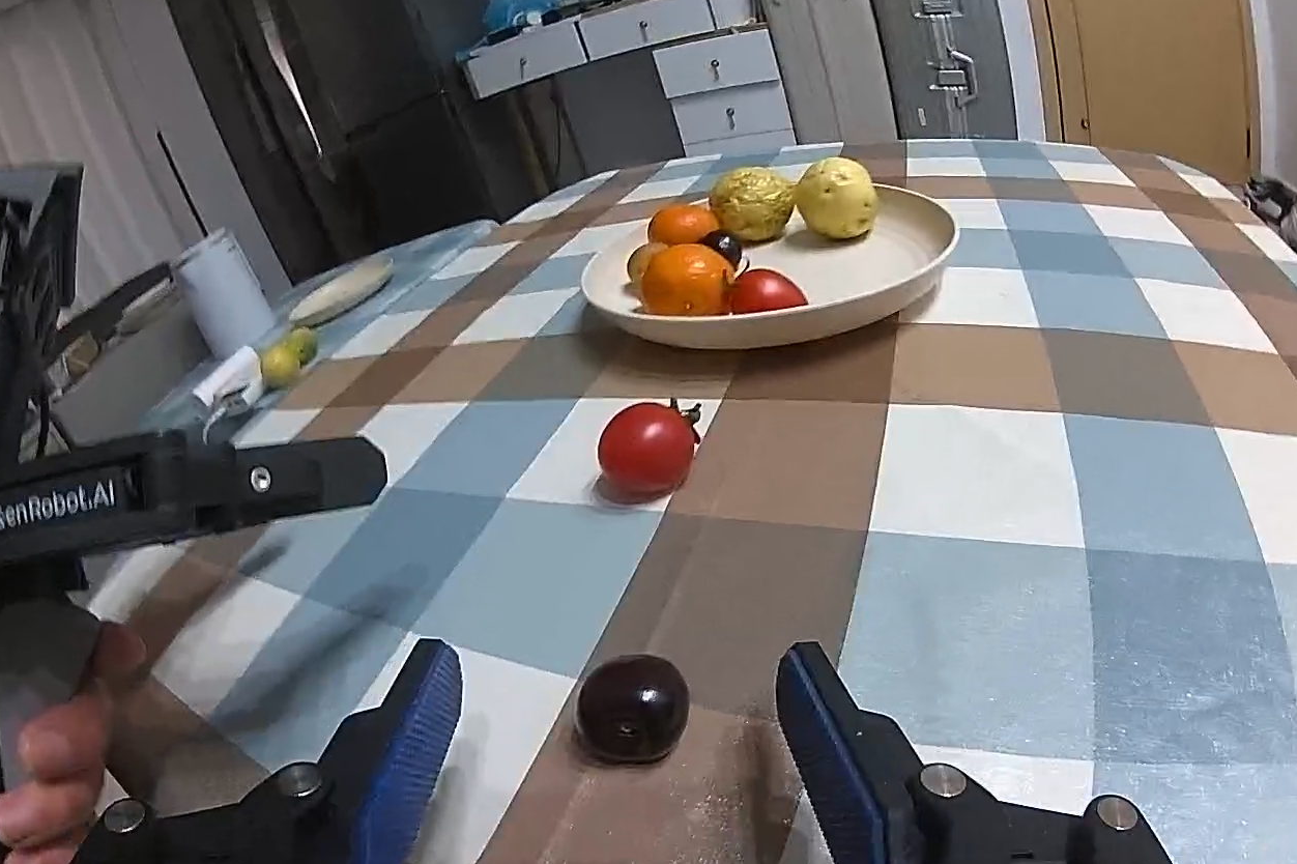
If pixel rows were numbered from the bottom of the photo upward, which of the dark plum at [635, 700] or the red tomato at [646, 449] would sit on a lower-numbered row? the dark plum
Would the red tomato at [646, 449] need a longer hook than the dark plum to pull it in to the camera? yes
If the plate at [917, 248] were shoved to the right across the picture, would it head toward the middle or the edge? the edge
